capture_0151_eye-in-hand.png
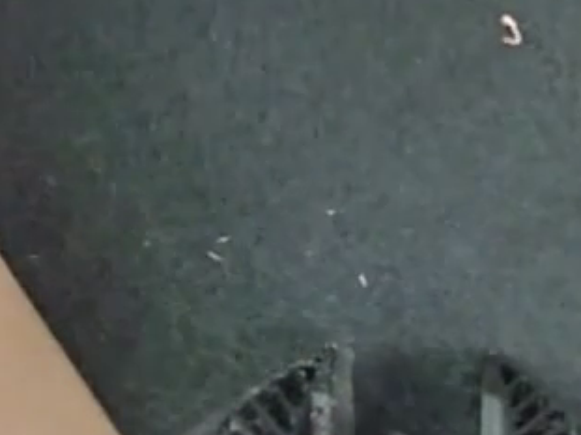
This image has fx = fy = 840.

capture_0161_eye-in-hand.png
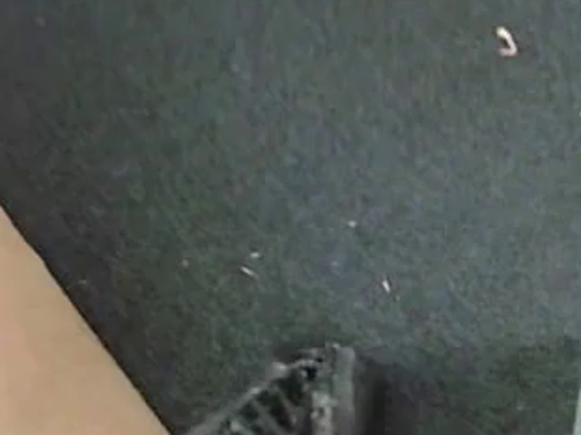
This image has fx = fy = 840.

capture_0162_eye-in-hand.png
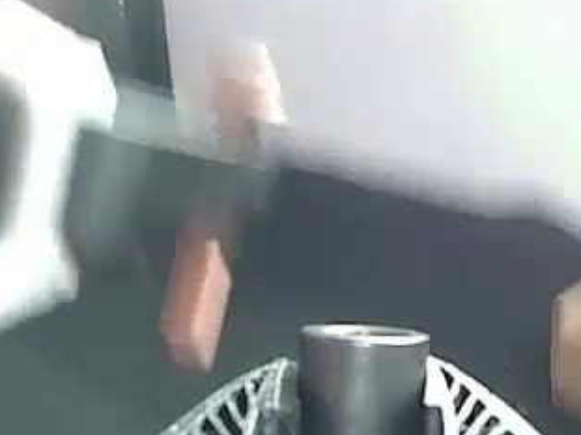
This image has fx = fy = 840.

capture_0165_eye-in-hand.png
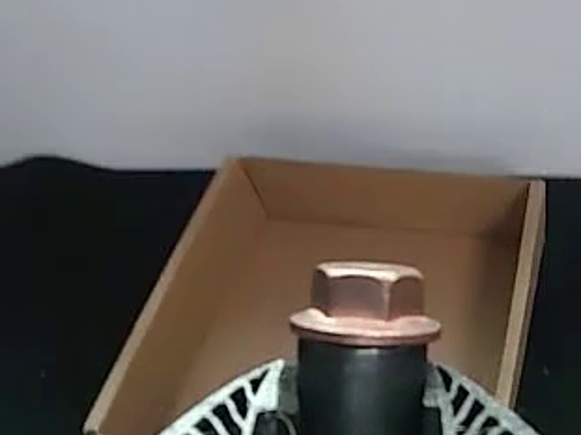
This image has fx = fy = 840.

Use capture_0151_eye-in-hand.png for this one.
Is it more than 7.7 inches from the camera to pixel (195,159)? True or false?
false
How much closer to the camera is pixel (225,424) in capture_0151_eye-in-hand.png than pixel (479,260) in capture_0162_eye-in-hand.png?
15.0 inches
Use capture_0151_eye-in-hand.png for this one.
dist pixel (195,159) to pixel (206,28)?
0.8 inches
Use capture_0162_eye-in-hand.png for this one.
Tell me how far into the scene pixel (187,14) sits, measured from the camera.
29.3 inches
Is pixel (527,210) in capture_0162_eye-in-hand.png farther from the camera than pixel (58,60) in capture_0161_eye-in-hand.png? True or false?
true
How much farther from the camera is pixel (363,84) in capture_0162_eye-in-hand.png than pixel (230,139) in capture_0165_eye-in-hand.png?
6.5 inches
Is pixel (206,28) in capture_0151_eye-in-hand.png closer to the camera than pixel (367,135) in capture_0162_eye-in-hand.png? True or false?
true
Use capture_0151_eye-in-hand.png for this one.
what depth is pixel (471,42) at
4.8 inches
